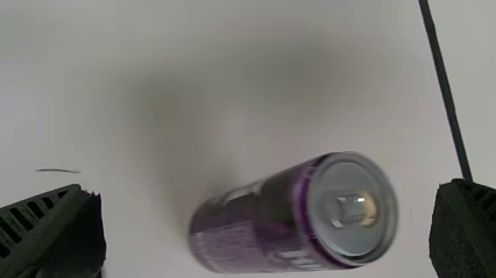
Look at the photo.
estimated width of the can: 53 mm
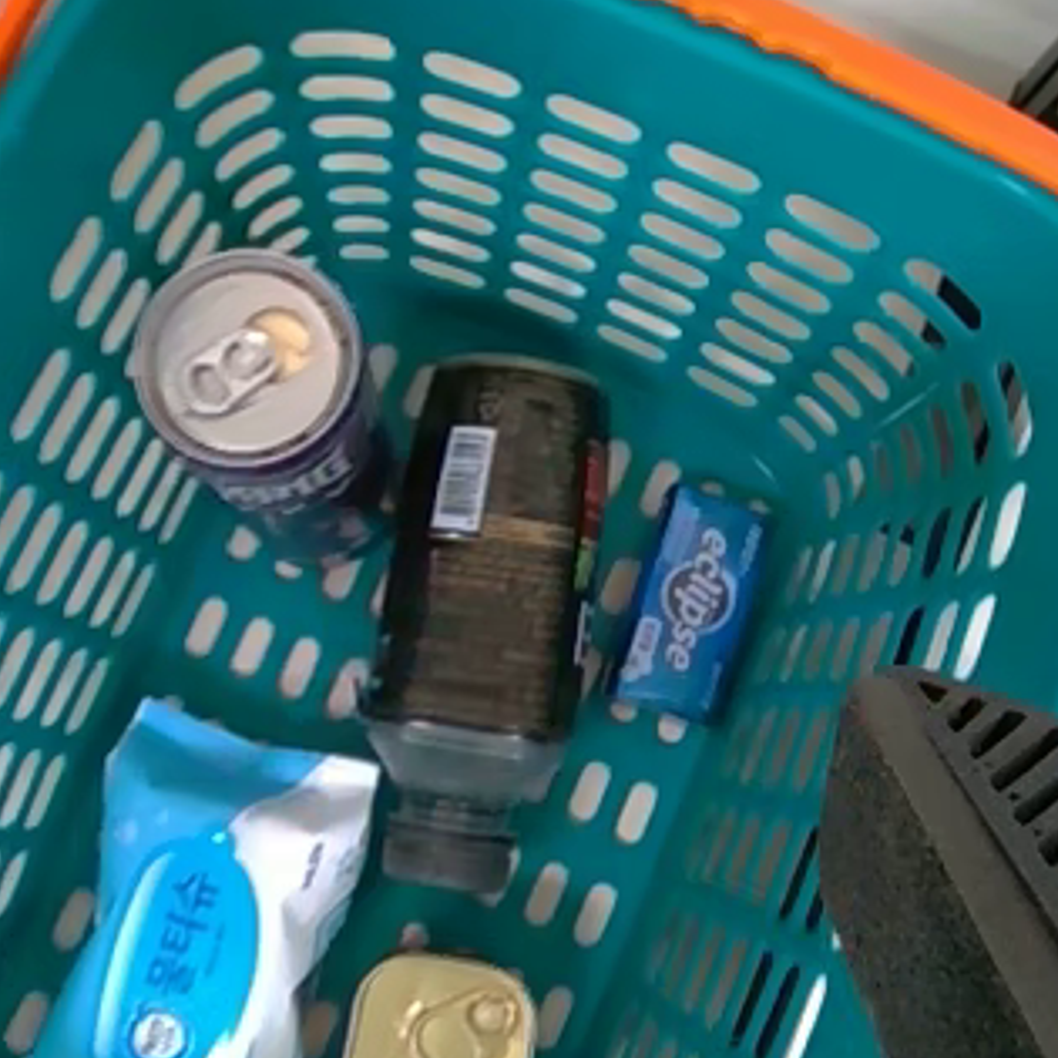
estimated width of the small blue packet at (x=686, y=626): 38 mm
